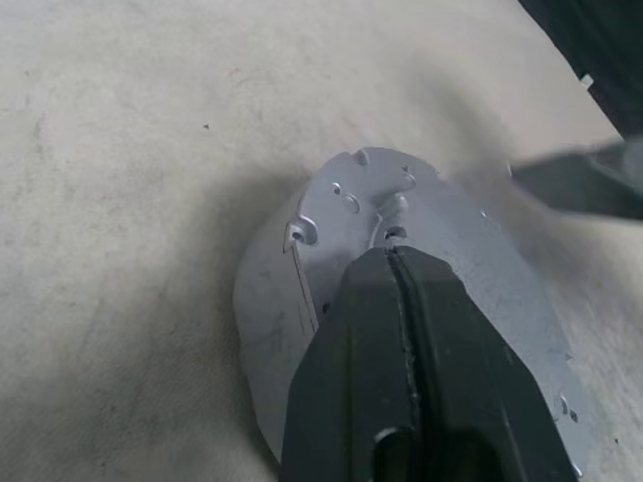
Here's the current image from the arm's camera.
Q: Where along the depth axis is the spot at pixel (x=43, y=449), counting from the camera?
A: It's about 3.3 inches away.
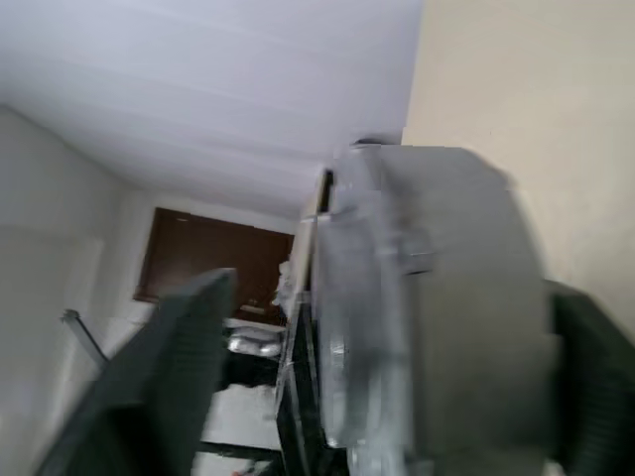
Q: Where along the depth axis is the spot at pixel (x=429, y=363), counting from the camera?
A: It's about 2.5 inches away.
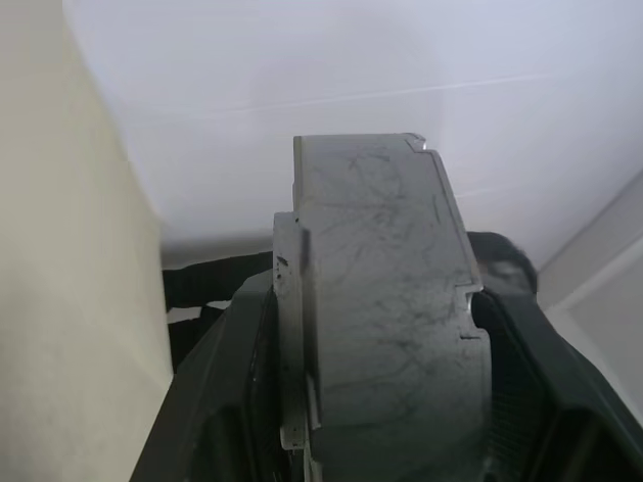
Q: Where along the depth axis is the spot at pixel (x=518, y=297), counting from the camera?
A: It's about 2.9 inches away.
